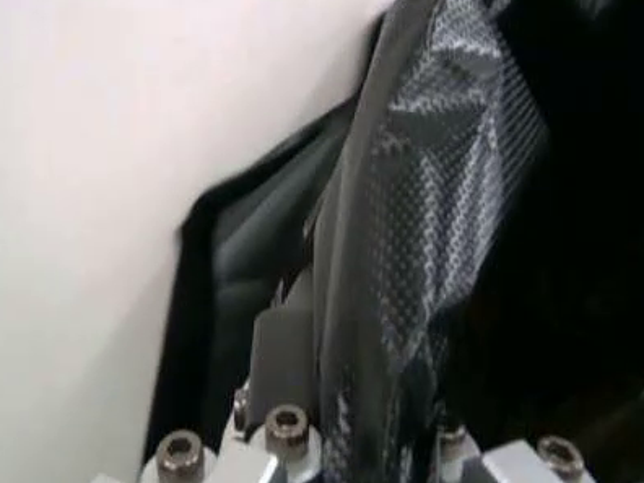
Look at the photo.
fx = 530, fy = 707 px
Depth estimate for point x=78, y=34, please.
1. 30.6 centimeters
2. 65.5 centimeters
1.
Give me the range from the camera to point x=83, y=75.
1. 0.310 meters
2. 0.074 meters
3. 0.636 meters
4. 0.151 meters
1.
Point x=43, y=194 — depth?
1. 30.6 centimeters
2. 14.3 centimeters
1.
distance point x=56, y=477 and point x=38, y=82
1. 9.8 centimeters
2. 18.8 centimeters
2.
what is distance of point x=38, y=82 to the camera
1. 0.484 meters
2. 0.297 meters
2.
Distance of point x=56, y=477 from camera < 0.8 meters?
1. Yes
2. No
1.
